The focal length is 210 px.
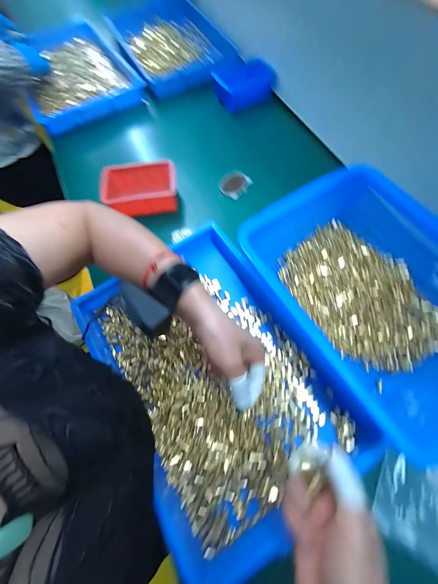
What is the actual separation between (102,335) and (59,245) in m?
0.190

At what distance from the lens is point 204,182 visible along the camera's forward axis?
3.322ft

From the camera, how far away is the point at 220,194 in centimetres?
112.1

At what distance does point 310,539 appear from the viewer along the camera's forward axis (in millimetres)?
174

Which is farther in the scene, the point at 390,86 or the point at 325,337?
the point at 390,86

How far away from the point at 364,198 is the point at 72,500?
0.560 metres

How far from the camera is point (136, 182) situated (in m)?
0.463

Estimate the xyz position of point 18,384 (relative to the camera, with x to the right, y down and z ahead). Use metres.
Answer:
(-0.145, 0.067, 0.149)

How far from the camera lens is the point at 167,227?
0.517 m

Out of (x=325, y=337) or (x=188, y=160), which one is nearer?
(x=325, y=337)

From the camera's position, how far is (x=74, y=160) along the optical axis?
62.7cm

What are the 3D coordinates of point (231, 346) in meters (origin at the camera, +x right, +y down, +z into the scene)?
(0.012, 0.055, 0.206)

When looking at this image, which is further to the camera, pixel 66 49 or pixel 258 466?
pixel 66 49

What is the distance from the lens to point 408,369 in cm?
31.7

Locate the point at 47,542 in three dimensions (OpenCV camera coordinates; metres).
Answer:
(-0.108, 0.158, 0.131)

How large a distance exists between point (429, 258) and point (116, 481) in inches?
22.32

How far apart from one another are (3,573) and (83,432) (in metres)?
0.067

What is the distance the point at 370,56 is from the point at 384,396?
1213 mm

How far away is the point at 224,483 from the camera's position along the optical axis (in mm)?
281

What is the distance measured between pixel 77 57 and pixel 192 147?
420mm

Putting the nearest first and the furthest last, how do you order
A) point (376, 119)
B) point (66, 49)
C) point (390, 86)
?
point (66, 49), point (390, 86), point (376, 119)

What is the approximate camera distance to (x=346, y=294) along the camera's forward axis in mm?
344

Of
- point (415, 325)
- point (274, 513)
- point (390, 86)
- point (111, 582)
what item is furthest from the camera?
point (390, 86)
